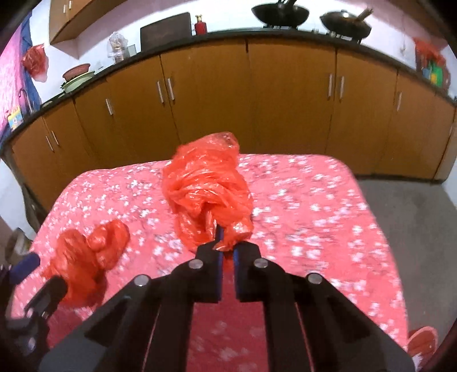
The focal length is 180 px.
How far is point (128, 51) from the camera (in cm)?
84.1
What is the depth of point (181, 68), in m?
0.62
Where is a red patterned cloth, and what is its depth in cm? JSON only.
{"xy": [314, 221], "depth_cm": 16.2}
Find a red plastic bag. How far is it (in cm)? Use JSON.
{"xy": [203, 187], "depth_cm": 12.0}
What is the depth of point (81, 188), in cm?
24.8
